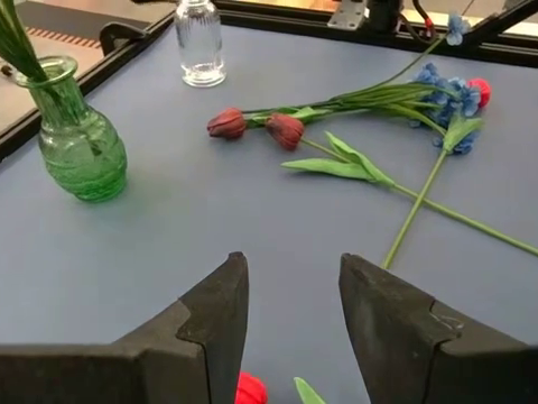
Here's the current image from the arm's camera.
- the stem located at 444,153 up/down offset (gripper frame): Down by 2.7 cm
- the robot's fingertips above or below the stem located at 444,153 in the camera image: Below
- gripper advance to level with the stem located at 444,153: 30.0 cm
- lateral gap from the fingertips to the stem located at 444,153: Right by 19.1 cm
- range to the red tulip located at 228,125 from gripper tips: 33.3 cm
